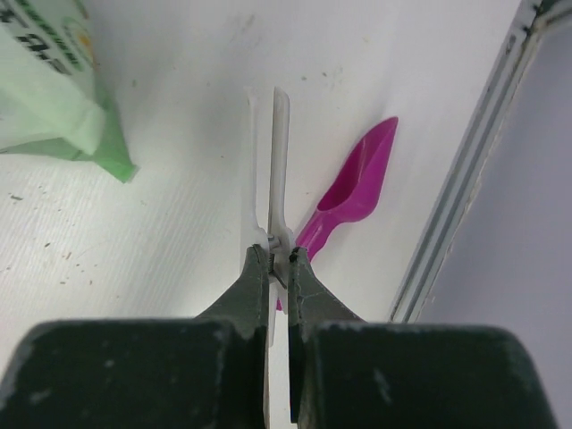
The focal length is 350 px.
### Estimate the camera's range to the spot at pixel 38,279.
The spot at pixel 38,279 sits 0.336 m from the camera.

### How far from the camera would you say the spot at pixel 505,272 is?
The distance from the camera to the spot at pixel 505,272 comes out to 0.379 m.

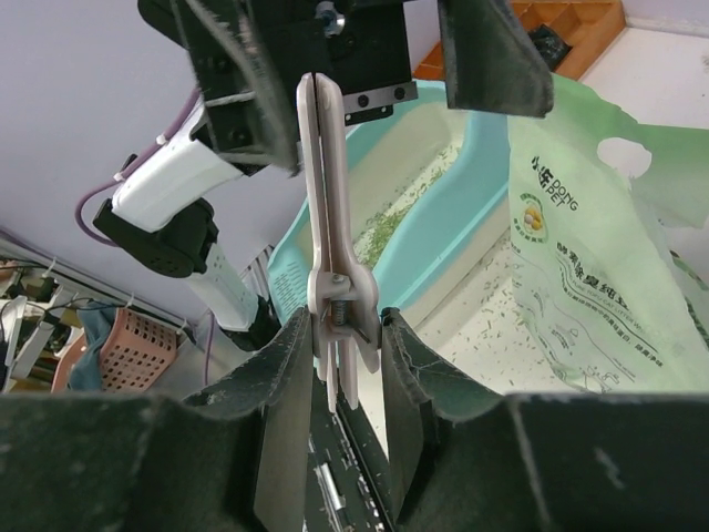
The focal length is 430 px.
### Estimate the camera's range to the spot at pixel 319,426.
The spot at pixel 319,426 sits 0.685 m from the camera.

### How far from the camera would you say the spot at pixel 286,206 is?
The distance from the camera to the spot at pixel 286,206 comes out to 1.021 m.

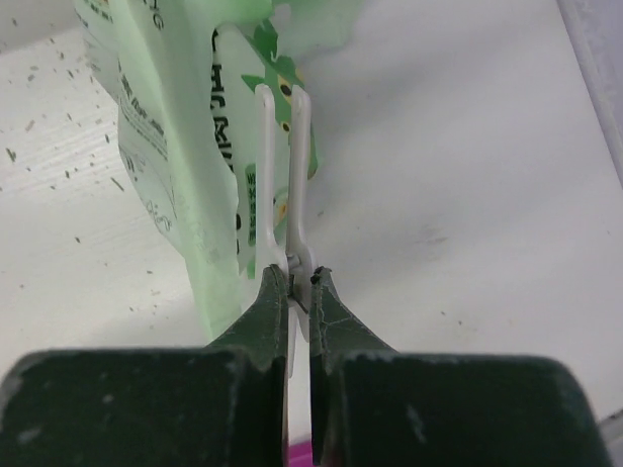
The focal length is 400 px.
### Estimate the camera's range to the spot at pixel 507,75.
The spot at pixel 507,75 sits 0.432 m from the camera.

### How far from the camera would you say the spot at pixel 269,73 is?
The distance from the camera to the spot at pixel 269,73 comes out to 0.255 m.

